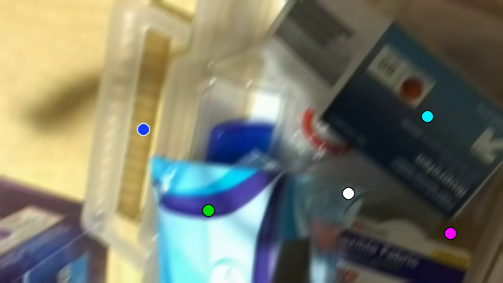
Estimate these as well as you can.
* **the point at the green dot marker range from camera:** 30 cm
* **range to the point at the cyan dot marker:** 25 cm
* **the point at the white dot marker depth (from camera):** 27 cm
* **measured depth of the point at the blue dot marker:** 39 cm
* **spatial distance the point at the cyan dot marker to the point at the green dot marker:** 11 cm
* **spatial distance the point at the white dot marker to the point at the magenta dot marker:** 6 cm
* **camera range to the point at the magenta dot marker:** 28 cm
